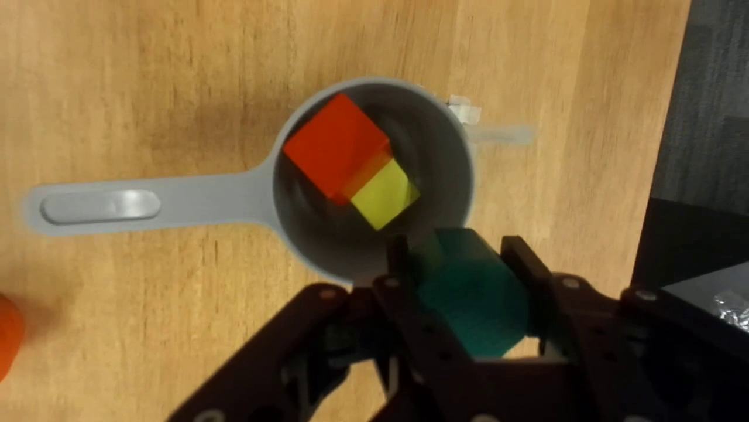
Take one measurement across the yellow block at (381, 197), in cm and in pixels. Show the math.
Physical size ~ 2.7 cm
Edge pixels: (362, 215), (406, 176)
Size in the image = sqrt((406 - 362)**2 + (215 - 176)**2) = 59 px
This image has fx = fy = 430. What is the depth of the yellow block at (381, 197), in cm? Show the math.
Distance = focal length * physical size / size in the image = 430 * 2.7 / 59 = 19.7 cm
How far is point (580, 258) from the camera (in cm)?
27.3
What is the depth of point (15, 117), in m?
0.191
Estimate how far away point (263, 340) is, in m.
0.099
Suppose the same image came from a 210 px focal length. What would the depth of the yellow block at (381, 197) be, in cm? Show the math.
Distance = focal length * physical size / size in the image = 210 * 2.7 / 59 = 9.6 cm
